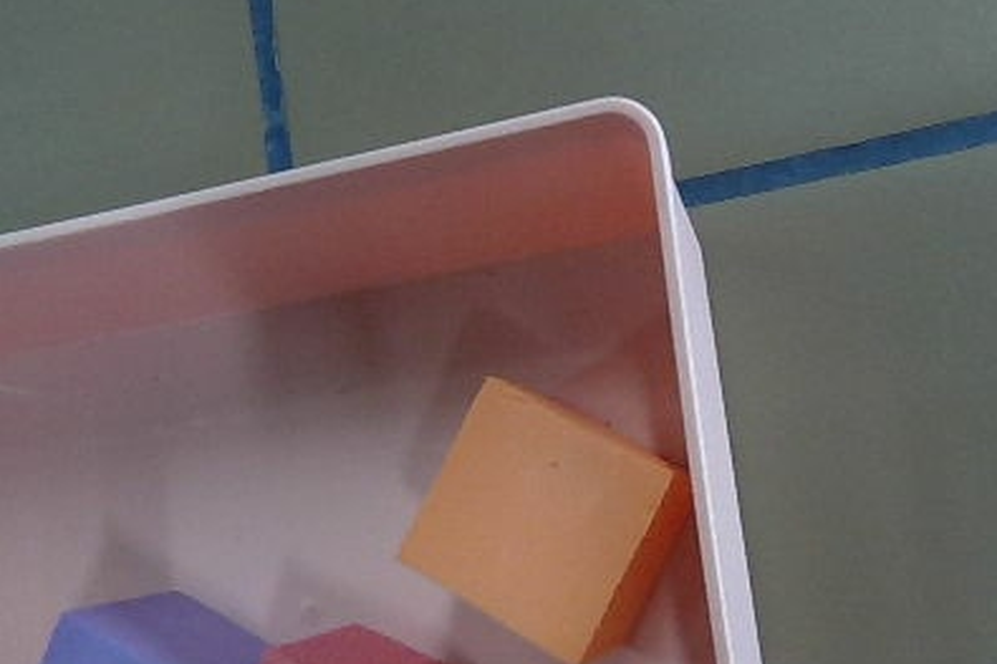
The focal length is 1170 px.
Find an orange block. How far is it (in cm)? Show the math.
Position in the image: (548, 523)
Opposite edges: (502, 619), (599, 425)
Span in pixels = sqrt((599 - 502)^2 + (619 - 425)^2) = 217 px
Physical span: about 6.1 cm
Depth = focal length * physical span / span in pixels = 1170 * 6.1 / 217 = 32.9 cm
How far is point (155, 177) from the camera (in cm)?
44.8
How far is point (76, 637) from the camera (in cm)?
36.2
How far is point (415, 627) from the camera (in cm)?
39.9
